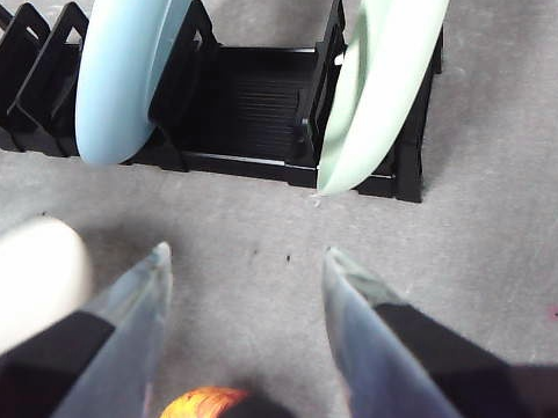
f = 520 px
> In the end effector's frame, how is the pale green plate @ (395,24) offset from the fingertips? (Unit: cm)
right 5.9 cm / up 4.8 cm / forward 9.8 cm
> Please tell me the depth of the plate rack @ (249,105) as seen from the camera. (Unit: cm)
42.7 cm
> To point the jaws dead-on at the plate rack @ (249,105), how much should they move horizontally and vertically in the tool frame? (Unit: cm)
right 0.3 cm / down 3.9 cm
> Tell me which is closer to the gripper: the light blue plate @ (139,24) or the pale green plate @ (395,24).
the pale green plate
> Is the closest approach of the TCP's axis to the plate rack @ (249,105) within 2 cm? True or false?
false
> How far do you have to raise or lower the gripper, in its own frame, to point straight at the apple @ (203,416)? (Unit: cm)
down 14.5 cm
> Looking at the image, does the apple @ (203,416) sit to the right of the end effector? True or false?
false
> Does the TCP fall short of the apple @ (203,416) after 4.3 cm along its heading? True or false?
true
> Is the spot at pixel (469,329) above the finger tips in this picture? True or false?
false
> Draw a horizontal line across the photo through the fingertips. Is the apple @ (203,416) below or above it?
below
